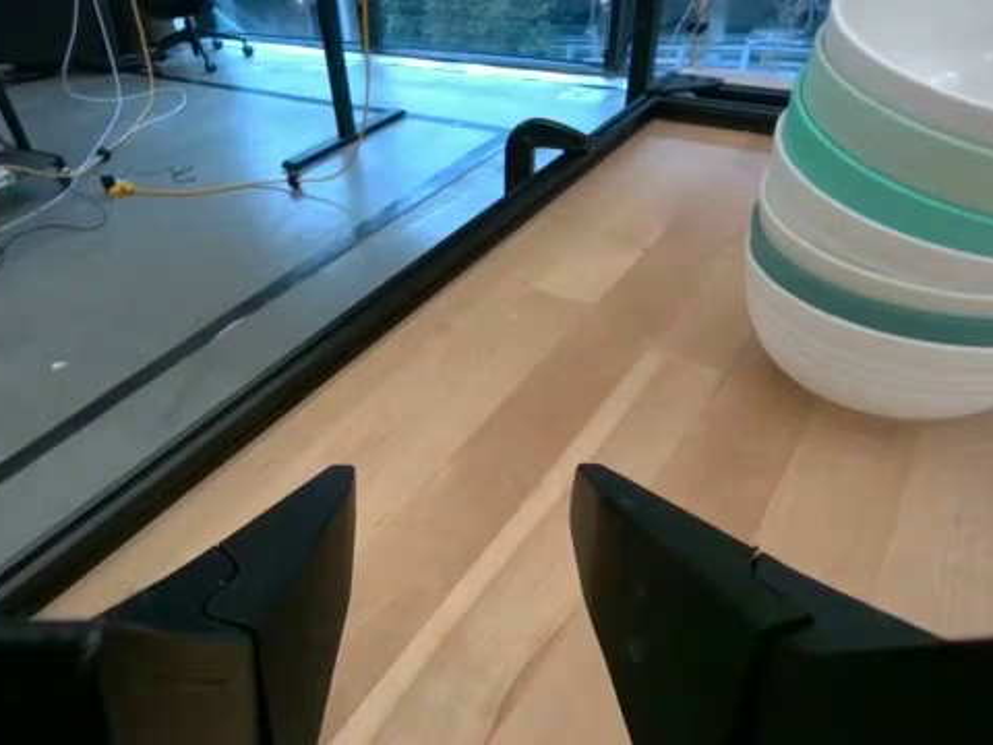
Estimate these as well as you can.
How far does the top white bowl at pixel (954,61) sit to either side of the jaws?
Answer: 23.0cm to the right
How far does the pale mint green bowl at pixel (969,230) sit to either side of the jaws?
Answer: 19.9cm to the right
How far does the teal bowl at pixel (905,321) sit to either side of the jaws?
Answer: 20.1cm to the right
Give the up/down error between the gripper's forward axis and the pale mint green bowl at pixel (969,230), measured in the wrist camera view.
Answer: 2.3cm up
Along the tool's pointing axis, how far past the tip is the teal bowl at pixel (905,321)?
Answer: 17.8cm
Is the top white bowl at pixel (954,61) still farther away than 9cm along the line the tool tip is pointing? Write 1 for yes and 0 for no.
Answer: 1
